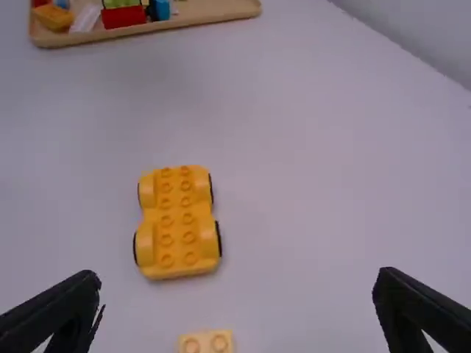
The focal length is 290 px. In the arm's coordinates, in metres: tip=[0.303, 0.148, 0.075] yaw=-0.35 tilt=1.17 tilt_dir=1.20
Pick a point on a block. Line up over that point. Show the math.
Block: at (207, 342)
Going straight down, the gripper lands at: (232, 348)
Error right in the image ≈ -0.015 m
Error up in the image ≈ 0.003 m
Image right, in the arm's axes = (cos(yaw), sin(yaw)) = (cos(-0.35), sin(-0.35)) = (0.939, -0.343)
Image up, in the arm's axes = (-sin(yaw), cos(yaw)) = (0.343, 0.939)
Move = error right × image right + error up × image up = -0.015 × (0.939, -0.343) + 0.003 × (0.343, 0.939) = (-0.013, 0.008) m
Goal = tip + move = (0.303, 0.148) + (-0.013, 0.008) = (0.290, 0.156) m
Length of the move = √((-0.013)² + 0.008²) = 0.015 m
Lined up before the move (within 0.02 m)? 0.015 < 0.02, so yes
